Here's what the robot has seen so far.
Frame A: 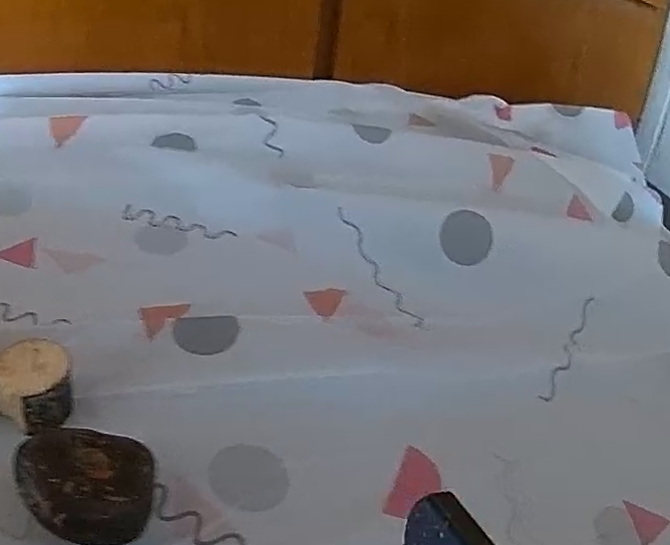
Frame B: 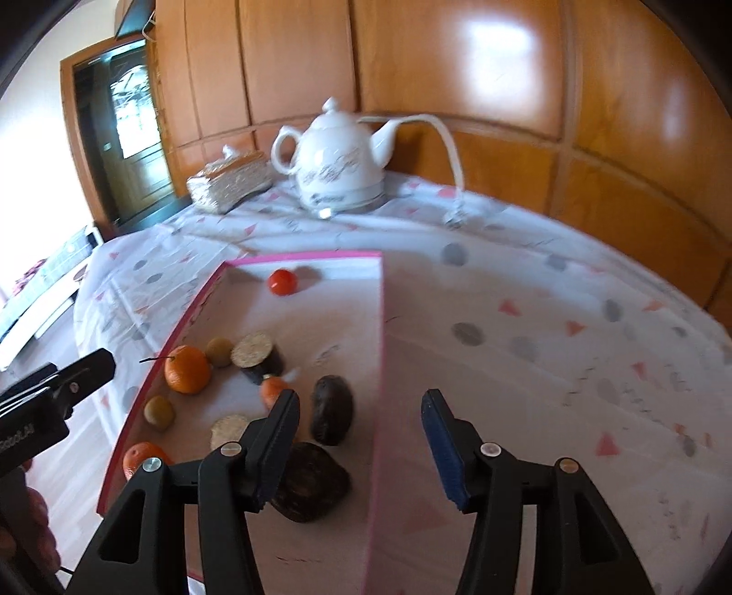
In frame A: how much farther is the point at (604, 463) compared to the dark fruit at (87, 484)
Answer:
90 mm.
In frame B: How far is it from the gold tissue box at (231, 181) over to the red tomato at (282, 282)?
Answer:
398 mm.
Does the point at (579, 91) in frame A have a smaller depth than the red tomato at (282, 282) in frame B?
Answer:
No.
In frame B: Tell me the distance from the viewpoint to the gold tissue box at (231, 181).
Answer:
509 mm.
